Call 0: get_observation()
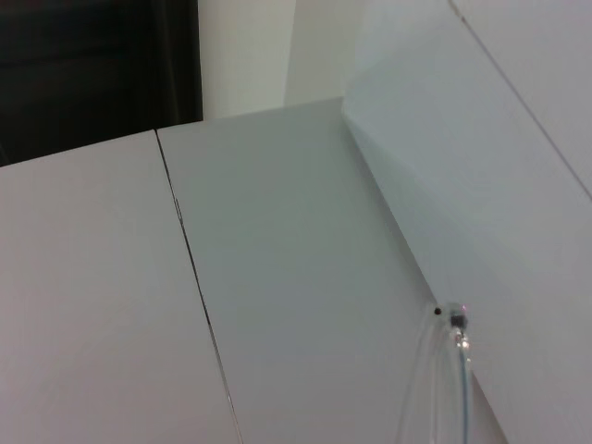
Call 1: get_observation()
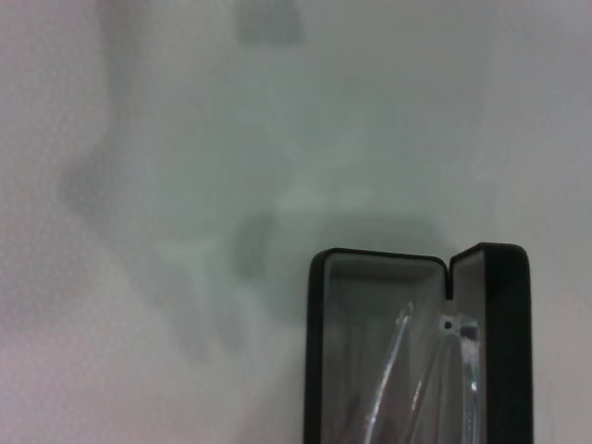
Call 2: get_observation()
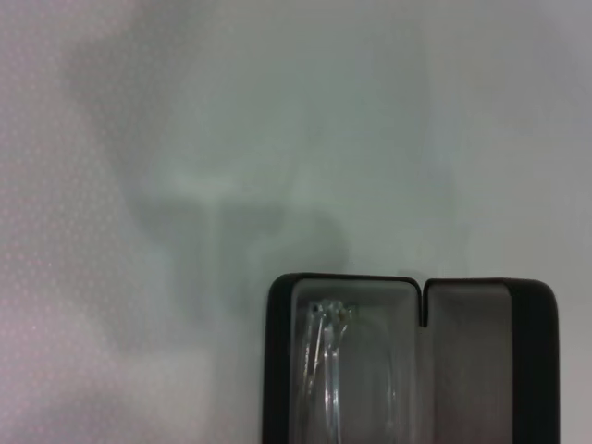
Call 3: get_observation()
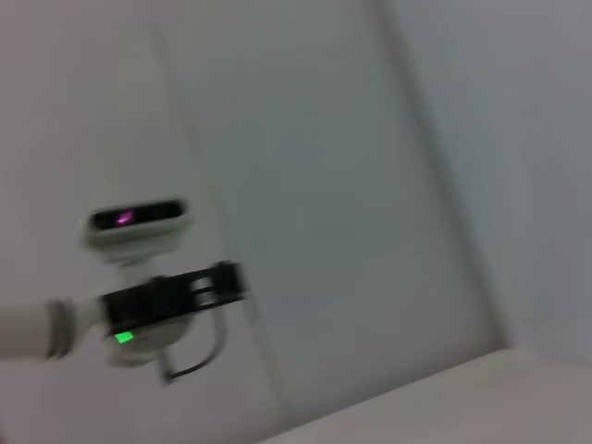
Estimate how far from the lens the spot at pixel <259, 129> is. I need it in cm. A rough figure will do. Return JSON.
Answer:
{"answer_cm": 84}
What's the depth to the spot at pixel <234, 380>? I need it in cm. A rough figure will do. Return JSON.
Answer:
{"answer_cm": 84}
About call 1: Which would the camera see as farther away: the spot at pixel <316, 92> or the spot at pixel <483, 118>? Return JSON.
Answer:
{"answer": "spot at pixel <483, 118>"}
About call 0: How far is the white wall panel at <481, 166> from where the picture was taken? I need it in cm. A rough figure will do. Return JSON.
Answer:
{"answer_cm": 69}
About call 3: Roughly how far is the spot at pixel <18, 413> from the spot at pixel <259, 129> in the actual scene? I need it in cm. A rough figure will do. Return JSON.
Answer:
{"answer_cm": 52}
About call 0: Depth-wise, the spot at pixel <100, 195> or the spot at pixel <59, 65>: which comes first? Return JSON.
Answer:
{"answer": "spot at pixel <100, 195>"}
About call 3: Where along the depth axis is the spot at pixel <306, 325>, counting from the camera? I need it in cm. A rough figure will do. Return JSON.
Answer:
{"answer_cm": 86}
